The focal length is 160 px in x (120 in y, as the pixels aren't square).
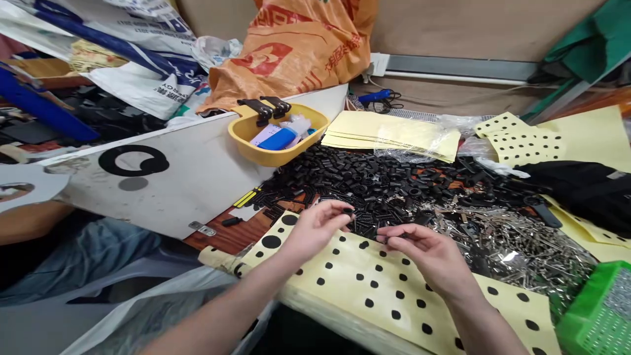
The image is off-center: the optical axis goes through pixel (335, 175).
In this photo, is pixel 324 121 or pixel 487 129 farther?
pixel 487 129

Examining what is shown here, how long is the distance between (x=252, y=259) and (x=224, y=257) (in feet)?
0.171

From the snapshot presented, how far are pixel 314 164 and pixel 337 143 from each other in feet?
0.551

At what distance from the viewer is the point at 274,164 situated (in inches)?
12.18

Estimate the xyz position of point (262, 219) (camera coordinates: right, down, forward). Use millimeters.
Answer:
(-170, 136, 364)

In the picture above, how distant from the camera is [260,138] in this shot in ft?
0.998

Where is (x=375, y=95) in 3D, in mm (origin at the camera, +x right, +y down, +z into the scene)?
(176, -478, 700)

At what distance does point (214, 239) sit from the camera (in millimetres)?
326

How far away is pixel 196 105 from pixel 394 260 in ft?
2.968

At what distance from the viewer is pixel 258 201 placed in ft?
1.322

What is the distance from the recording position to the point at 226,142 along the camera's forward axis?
0.967 feet

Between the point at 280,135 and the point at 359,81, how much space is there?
29.68 inches

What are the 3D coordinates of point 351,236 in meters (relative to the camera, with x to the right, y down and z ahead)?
(0.032, 0.166, 0.320)

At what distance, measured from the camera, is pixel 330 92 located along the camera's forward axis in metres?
0.571

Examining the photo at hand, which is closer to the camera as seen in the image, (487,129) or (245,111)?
(245,111)

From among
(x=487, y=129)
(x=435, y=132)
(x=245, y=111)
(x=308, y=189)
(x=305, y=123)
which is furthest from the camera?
(x=487, y=129)

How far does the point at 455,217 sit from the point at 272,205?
0.445 meters

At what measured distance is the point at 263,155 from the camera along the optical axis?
10.66 inches

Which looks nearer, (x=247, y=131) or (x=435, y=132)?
(x=247, y=131)

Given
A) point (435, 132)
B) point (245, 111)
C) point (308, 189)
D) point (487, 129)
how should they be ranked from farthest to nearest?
point (487, 129) > point (435, 132) > point (308, 189) > point (245, 111)

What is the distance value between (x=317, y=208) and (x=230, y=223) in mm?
244

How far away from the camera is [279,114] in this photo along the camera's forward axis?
1.168 feet

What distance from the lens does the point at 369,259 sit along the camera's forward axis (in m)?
0.297
